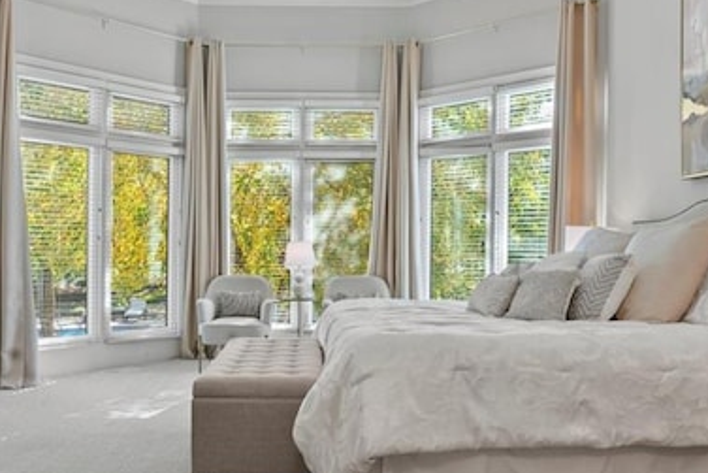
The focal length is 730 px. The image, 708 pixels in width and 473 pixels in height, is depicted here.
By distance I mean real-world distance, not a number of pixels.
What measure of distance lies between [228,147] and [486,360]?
4638mm

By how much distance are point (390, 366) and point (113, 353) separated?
417 cm

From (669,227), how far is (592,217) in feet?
6.00

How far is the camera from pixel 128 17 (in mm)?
6199

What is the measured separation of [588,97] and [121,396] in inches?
156

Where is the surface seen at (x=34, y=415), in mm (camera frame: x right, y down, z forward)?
(-1950, 1092, 4381)

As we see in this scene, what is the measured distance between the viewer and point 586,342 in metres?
2.71

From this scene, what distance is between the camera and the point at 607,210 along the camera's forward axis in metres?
5.38

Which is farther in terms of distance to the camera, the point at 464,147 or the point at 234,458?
the point at 464,147

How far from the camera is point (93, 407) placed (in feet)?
15.0

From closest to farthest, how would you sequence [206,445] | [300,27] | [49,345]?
[206,445] → [49,345] → [300,27]

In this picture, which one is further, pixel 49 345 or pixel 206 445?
pixel 49 345

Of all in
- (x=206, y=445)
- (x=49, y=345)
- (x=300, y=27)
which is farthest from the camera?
(x=300, y=27)

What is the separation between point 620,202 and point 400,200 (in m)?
1.99

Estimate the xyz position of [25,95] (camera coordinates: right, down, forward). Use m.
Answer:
(-2.55, -1.09, 5.56)

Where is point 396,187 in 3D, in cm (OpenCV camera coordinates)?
(38, -44, 657)

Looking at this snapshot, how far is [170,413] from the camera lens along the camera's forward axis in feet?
14.6

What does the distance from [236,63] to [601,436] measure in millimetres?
5118

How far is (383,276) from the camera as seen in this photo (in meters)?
6.54

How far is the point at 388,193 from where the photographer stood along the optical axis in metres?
6.55

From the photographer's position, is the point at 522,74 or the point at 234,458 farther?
the point at 522,74

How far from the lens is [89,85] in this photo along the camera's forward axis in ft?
19.5

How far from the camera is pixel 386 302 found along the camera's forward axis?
4.33m
